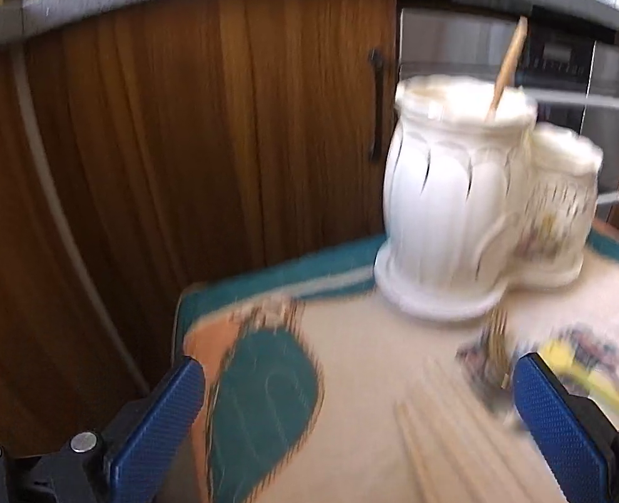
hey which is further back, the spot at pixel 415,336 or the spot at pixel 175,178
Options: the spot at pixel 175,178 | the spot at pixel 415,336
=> the spot at pixel 175,178
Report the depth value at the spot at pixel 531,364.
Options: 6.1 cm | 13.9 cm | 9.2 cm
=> 9.2 cm
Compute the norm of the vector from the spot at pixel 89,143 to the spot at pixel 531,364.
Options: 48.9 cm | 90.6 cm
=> 48.9 cm
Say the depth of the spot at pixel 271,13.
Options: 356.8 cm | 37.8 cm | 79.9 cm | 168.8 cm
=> 37.8 cm
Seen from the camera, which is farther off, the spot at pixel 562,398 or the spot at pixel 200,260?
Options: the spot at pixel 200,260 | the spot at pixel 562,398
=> the spot at pixel 200,260
